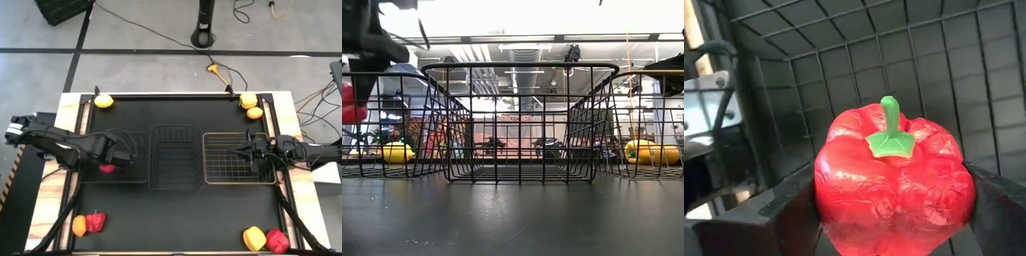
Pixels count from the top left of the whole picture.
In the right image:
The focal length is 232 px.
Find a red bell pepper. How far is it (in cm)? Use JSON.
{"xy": [892, 181], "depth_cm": 8.5}
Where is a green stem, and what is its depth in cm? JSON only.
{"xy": [890, 117], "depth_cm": 9.7}
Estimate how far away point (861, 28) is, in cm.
20.8
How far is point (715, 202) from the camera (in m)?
0.254
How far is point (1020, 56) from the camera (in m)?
0.192
